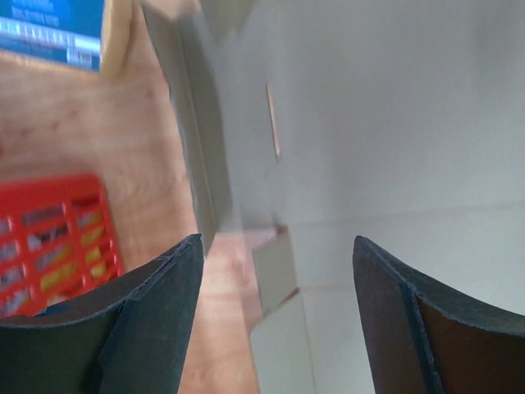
Left or right of the claw is the box at (408, 123)? Return JSON.
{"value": "right"}

Left or right of the claw is the basket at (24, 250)? Return JSON.
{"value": "left"}

I'd like the distance from the camera to the box at (408, 123). (in centimeters) Return JSON.
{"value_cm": 27.8}

